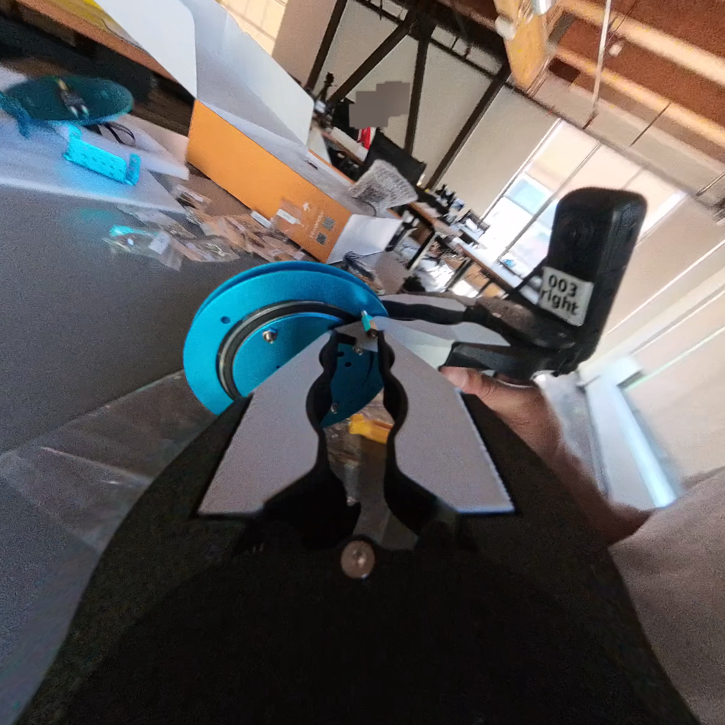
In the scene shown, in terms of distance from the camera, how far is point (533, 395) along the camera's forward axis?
7.99 inches

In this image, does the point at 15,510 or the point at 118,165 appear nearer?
the point at 15,510

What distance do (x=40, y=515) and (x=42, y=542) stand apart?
0.011m

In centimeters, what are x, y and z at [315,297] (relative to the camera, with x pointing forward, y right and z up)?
(15.5, -2.4, 3.3)

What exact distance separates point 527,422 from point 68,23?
53.24 inches

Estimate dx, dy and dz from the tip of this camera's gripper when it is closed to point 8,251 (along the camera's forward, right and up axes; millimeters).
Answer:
(49, -235, 59)

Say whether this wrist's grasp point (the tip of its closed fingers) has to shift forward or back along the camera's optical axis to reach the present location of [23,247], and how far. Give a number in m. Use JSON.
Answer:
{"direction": "forward", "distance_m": 0.059}

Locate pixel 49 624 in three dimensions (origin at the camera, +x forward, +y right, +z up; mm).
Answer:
(107, -110, -92)

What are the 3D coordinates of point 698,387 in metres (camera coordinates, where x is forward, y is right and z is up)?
(2.915, 3.215, -0.244)

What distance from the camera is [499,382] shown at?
19.5 cm

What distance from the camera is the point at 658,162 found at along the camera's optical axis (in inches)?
169.68

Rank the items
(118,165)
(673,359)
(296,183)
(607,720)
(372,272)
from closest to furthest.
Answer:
(607,720), (118,165), (296,183), (372,272), (673,359)

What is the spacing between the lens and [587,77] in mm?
4400

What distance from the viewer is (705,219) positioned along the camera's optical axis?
4.075 meters

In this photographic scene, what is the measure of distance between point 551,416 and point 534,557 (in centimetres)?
18.2

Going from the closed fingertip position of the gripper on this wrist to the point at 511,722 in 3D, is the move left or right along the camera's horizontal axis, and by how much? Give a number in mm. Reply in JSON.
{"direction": "right", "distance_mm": 18}

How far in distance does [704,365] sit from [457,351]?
4.478 metres

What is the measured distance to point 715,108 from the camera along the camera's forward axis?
347.2cm

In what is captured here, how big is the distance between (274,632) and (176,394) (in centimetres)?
18.6

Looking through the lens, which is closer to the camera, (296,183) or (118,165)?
(118,165)

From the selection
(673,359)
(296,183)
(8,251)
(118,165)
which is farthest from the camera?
(673,359)

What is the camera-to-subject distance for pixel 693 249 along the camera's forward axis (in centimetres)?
414.5

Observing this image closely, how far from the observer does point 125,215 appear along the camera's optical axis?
0.298m

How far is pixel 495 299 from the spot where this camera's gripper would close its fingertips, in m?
0.137

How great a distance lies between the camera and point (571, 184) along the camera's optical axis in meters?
4.922

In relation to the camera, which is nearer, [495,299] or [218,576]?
[218,576]

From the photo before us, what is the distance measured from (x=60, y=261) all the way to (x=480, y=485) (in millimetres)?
304
